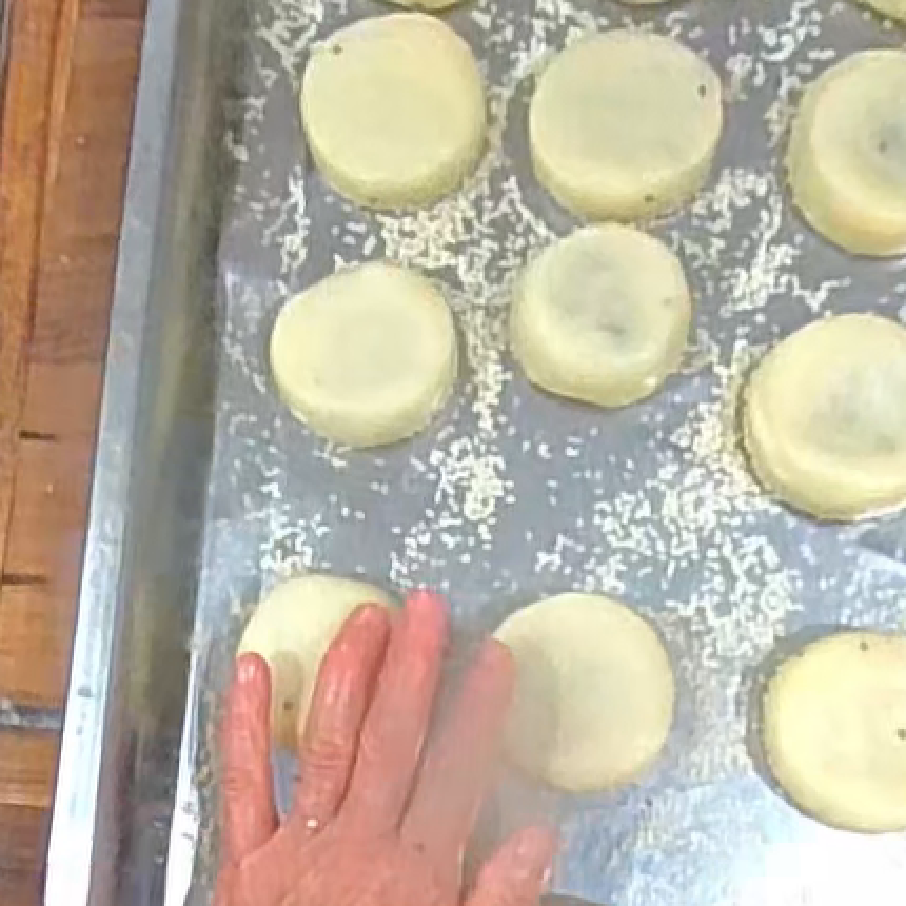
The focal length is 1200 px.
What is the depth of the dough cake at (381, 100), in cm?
40.2
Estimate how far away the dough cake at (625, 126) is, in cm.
39.1
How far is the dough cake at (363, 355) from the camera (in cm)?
39.2
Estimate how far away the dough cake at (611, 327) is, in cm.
38.4
